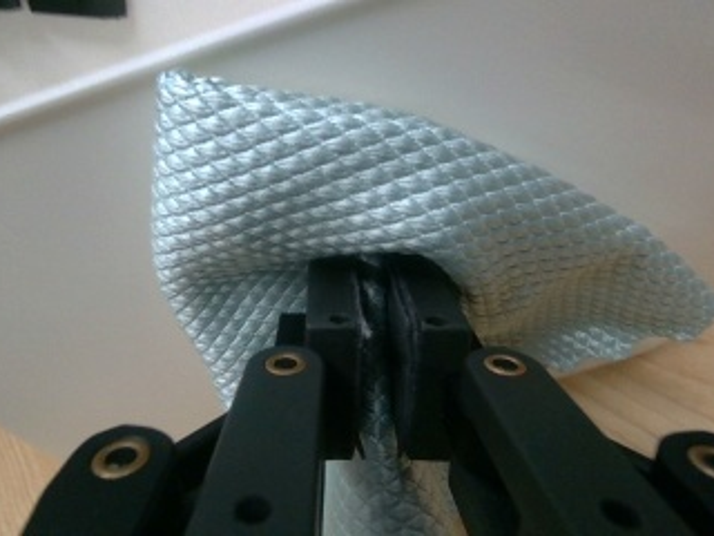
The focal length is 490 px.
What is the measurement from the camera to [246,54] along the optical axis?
3.08 inches

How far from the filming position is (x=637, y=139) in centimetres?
10.0

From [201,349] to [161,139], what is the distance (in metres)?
0.045

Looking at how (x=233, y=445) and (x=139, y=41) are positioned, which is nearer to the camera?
(x=233, y=445)

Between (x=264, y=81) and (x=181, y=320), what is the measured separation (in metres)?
0.050

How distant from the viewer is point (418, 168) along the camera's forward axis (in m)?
0.084

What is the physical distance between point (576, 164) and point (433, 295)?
42mm

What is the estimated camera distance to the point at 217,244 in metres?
0.087

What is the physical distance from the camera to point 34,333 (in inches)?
4.25

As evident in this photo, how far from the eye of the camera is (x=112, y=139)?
82 mm

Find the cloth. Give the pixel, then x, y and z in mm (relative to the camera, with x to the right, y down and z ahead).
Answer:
(382, 188), at (4, -14, 85)

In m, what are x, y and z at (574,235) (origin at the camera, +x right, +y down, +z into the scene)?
(0.041, -0.006, 0.095)

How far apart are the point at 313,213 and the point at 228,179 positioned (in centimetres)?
1.6

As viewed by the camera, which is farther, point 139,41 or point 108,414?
point 139,41

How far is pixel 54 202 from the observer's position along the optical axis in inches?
3.40

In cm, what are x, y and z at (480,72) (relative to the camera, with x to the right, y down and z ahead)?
(2.1, -3.4, 8.6)

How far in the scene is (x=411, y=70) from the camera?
84 millimetres

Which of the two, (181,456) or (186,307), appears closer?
(181,456)
